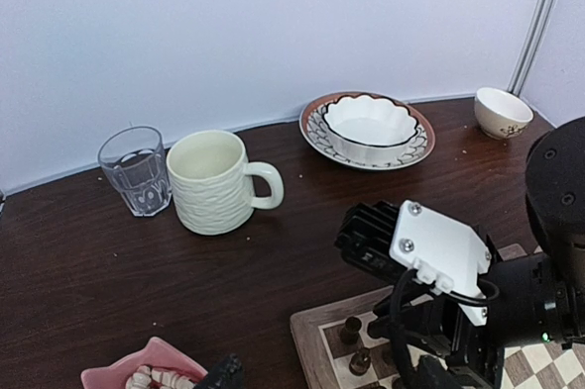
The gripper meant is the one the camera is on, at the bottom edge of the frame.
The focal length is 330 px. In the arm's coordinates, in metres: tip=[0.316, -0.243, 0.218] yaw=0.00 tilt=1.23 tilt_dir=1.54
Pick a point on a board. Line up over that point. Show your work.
Board: pixel (553, 387)
Going straight down, the gripper lands: below the image
Gap right in the image ≈ 0.235 m
Gap up in the image ≈ 0.016 m
Image right, in the arm's axes = (cos(yaw), sin(yaw)) = (cos(0.00), sin(0.00)) = (1.000, 0.000)
Image up, in the arm's axes = (-sin(yaw), cos(yaw)) = (0.000, 1.000)
Move = gap right · image right + gap up · image up = 0.235 · (1.000, 0.000) + 0.016 · (0.000, 1.000) = (0.235, 0.016) m
Target = tip + move = (0.316, -0.243) + (0.235, 0.016) = (0.551, -0.227) m
Length of the move = √(0.235² + 0.016²) = 0.236 m
Lined up already (within 0.02 m)? 0.236 ≥ 0.02, so no
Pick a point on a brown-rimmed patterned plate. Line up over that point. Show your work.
Brown-rimmed patterned plate: pixel (311, 121)
Going straight down, the gripper lands: below the image
Gap right in the image ≈ -0.015 m
Gap up in the image ≈ 0.405 m
Image right, in the arm's axes = (cos(yaw), sin(yaw)) = (cos(0.00), sin(0.00)) = (1.000, 0.000)
Image up, in the arm's axes = (-sin(yaw), cos(yaw)) = (0.000, 1.000)
Move = gap right · image right + gap up · image up = -0.015 · (1.000, 0.000) + 0.405 · (0.000, 1.000) = (-0.015, 0.405) m
Target = tip + move = (0.316, -0.243) + (-0.015, 0.405) = (0.301, 0.162) m
Length of the move = √((-0.015)² + 0.405²) = 0.405 m
Lined up already (within 0.02 m)? 0.405 ≥ 0.02, so no
